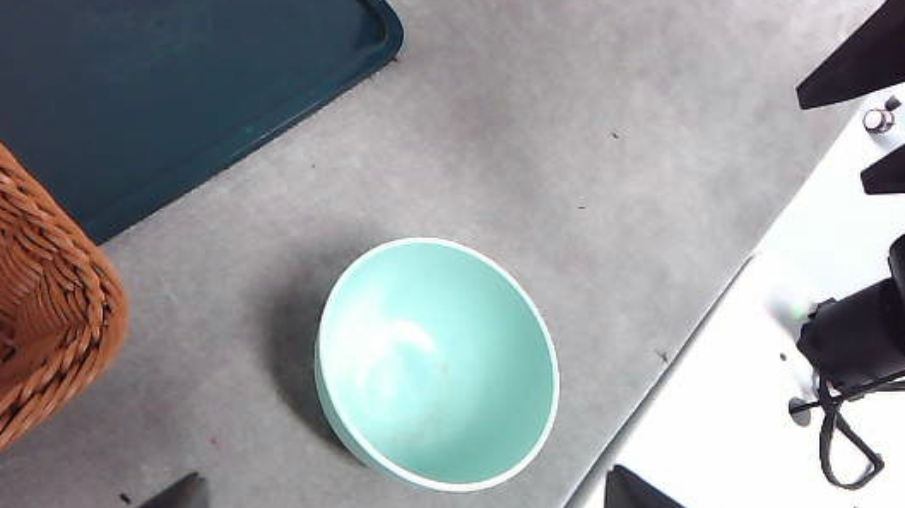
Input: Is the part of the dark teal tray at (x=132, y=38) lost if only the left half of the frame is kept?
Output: no
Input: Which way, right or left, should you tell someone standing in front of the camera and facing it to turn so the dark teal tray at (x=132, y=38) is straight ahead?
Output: right
